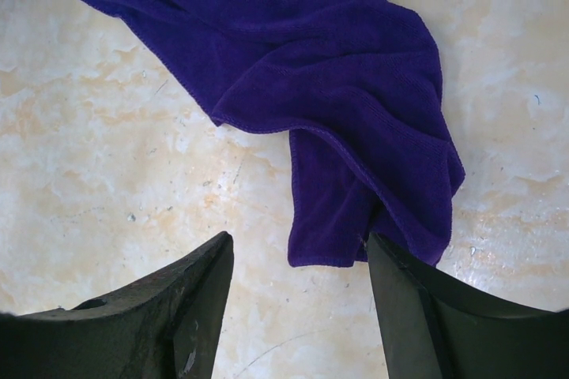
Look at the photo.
The left-right offset of the purple towel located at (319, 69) with respect to the end effector is 1 centimeter to the right.
The range from the camera to the purple towel is 24 centimeters.
